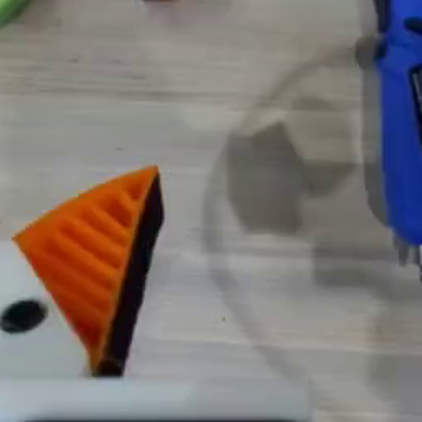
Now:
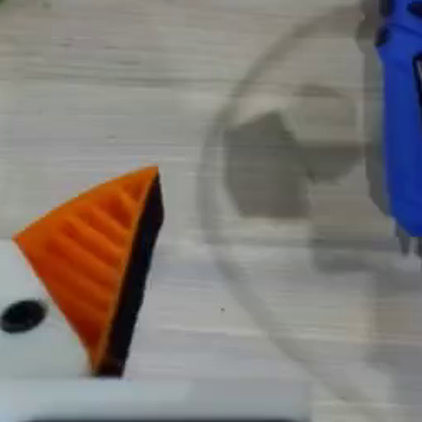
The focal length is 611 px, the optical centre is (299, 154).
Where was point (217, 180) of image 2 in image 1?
[220, 192]
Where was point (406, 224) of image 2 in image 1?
[404, 232]
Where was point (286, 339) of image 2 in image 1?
[286, 349]
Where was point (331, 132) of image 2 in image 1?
[330, 145]
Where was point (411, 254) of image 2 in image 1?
[409, 263]
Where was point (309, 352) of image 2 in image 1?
[309, 363]
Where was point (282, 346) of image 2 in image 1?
[282, 356]
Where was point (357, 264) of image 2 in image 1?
[356, 274]
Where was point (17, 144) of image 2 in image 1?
[26, 156]
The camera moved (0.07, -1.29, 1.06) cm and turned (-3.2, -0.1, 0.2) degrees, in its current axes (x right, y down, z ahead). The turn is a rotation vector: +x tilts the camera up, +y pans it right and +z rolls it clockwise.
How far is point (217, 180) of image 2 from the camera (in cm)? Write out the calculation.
In image 1: (220, 192)
Lens distortion: small
With the camera's turn undone = (220, 192) rotated by (3.2, 0.1, -0.2) degrees = (221, 158)
Shift in y = 158 - 180 = -22 px
Pixels from centre = 158 - 154 = 4 px
Depth = (focal length * move down - pixels from centre * move ahead) / shift = (611 * (-1.29) - 4 * 1.06) / (-22) = (-788.19 - 4.24) / (-22) = -792.43 / (-22) = 36.0 cm
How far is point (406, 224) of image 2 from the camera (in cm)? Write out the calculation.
In image 1: (404, 232)
Lens distortion: small
With the camera's turn undone = (404, 232) rotated by (3.2, 0.1, -0.2) degrees = (405, 197)
Shift in y = 197 - 224 = -27 px
Pixels from centre = 197 - 154 = 43 px
Depth = (focal length * move down - pixels from centre * move ahead) / shift = (611 * (-1.29) - 43 * 1.06) / (-27) = (-788.19 - 45.58) / (-27) = -833.77 / (-27) = 30.9 cm
